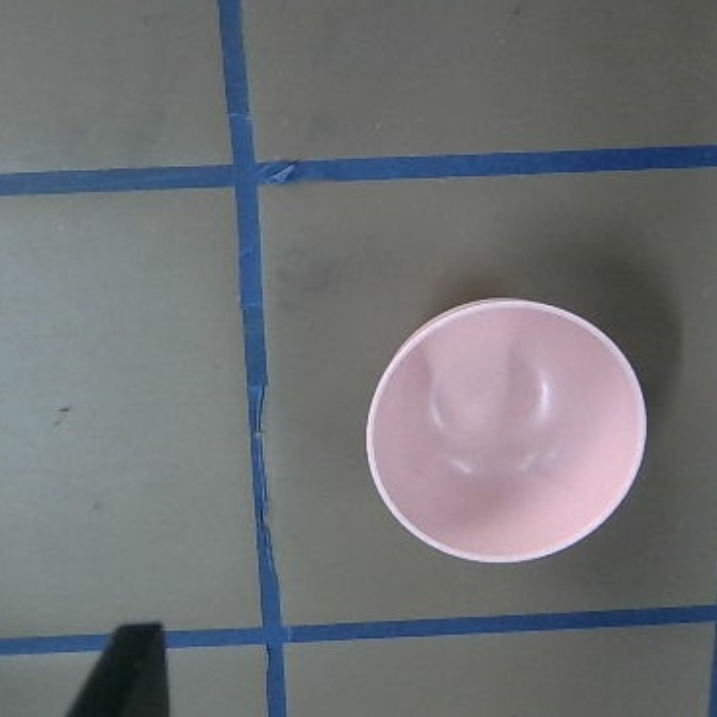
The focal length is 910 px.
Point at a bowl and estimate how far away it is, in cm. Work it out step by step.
Position in the image: (508, 430)
Edges: (445, 553), (566, 311)
Span in pixels = √((566 − 445)² + (553 − 311)²) = 271 px
Physical span ≈ 11.9 cm
Depth = focal length × physical span ÷ span in pixels = 910 × 11.9 ÷ 271 = 40.0 cm
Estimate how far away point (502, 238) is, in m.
0.42
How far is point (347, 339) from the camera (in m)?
0.43
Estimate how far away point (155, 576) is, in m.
0.46
